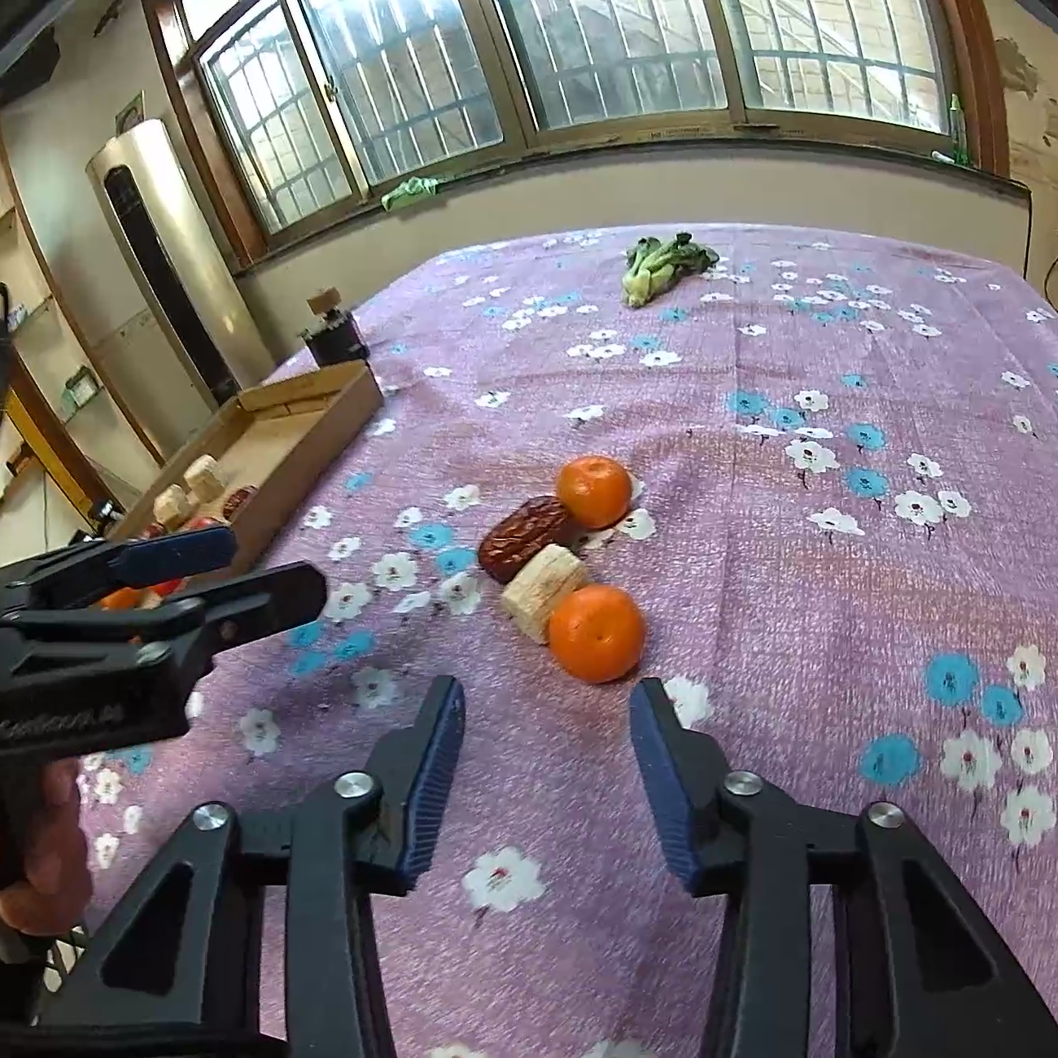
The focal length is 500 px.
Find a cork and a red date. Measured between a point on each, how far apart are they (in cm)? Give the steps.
Cork: at (323, 300), depth ≈ 42.0 cm
Red date: at (524, 538), depth ≈ 20.9 cm
Difference in the image plane ≈ 33.2 cm
Depth difference = 42.0 − 20.9 = 21.1 cm
Straight-line distance = √(difference in the image plane² + depth difference²) = √(33.2² + 21.1²) = 39.3 cm
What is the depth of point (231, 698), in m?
0.213
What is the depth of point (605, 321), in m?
0.380
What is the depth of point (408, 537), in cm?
25.6
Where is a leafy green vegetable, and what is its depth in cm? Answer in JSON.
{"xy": [658, 265], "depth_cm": 40.1}
